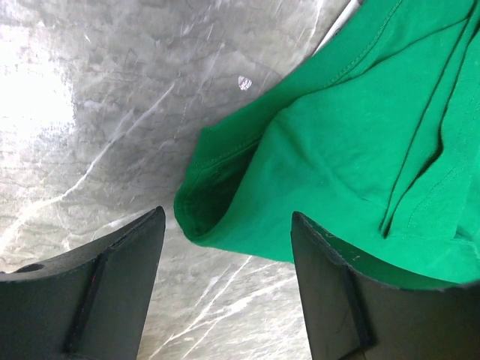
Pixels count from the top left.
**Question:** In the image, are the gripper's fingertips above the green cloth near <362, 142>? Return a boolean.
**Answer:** False

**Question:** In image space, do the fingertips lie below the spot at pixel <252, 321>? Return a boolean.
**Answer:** False

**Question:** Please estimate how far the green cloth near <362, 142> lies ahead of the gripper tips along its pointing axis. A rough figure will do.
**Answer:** 52 millimeters

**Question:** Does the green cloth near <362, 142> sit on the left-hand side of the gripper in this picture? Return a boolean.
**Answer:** False

